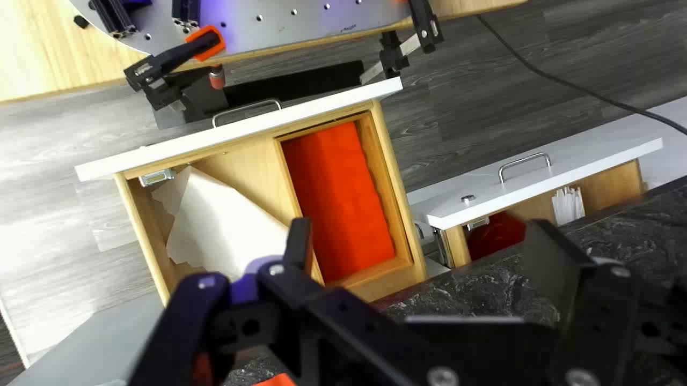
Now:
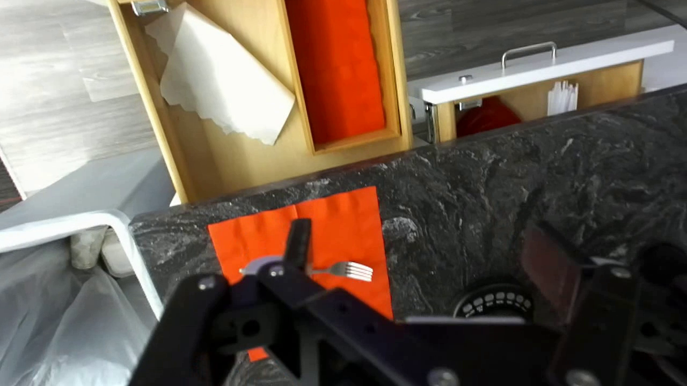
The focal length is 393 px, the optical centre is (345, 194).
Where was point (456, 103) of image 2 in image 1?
[464, 225]
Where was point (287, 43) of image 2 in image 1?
[289, 190]
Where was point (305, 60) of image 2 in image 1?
[308, 202]
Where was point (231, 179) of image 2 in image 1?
hidden
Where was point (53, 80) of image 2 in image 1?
[63, 235]
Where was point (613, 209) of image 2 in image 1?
hidden
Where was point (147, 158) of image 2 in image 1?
[154, 304]
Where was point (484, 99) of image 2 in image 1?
[490, 217]
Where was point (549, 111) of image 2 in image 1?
[558, 220]
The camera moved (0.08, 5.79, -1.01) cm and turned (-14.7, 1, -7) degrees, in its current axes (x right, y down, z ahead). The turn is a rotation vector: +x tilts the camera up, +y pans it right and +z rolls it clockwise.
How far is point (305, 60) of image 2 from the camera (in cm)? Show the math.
Match in image 1: (308, 202)
Lens distortion: small
Without the rotation = (308, 202) rotated by (14.7, -1, 7) degrees = (305, 94)
Shift in y = 94 - 60 = 34 px
Pixels from centre = 94 - 194 = -100 px
Depth = (focal length * move down - pixels from centre * move ahead) / shift = (393 * 5.79 - (-100) * (-1.01)) / 34 = (2275.47 - 101) / 34 = 2174.47 / 34 = 64.0 cm
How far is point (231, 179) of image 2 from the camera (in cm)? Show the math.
Match in image 1: hidden, so can't triangulate
Depth by eye ~ 68.2 cm
